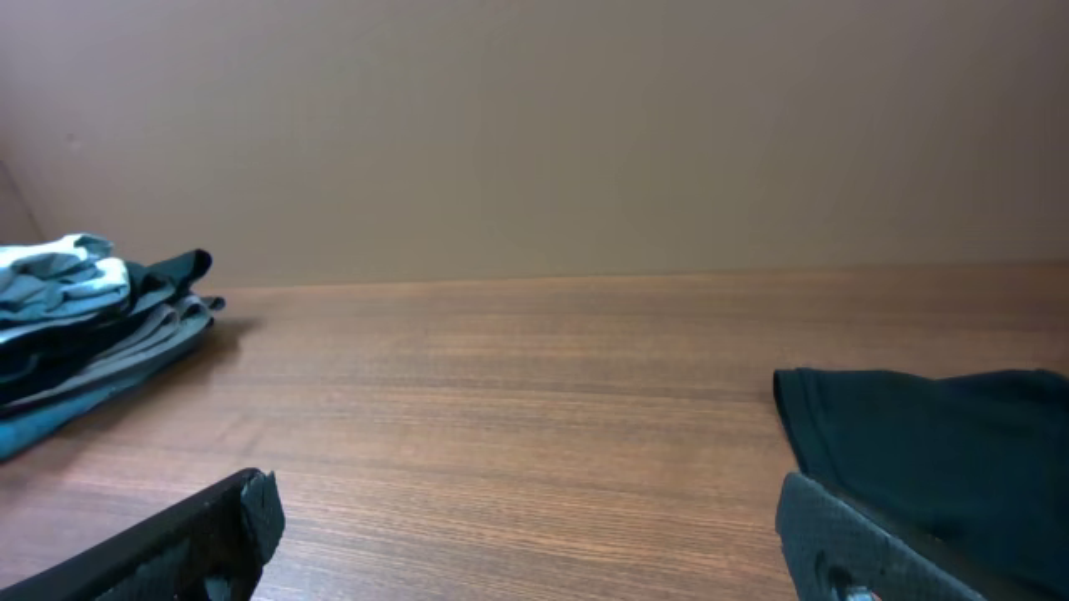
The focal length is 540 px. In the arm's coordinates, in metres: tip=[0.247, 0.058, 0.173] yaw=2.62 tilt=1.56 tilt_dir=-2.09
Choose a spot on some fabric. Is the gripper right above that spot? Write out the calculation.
Fabric: at (944, 449)
Spot straight below the gripper: below the picture
Gap right in the picture ≈ 0.222 m
Gap up in the picture ≈ 0.183 m
Picture right, in the arm's axes = (cos(yaw), sin(yaw)) = (cos(2.62), sin(2.62)) = (-0.867, 0.498)
Picture up, in the arm's axes = (-sin(yaw), cos(yaw)) = (-0.498, -0.867)
Move = gap right × picture right + gap up × picture up = 0.222 × (-0.867, 0.498) + 0.183 × (-0.498, -0.867) = (-0.284, -0.048) m
Goal = tip + move = (0.247, 0.058) + (-0.284, -0.048) = (-0.037, 0.010) m
Distance to move = √((-0.284)² + (-0.048)²) = 0.288 m
Lined up (within 0.02 m)? 0.288 ≥ 0.02, so no
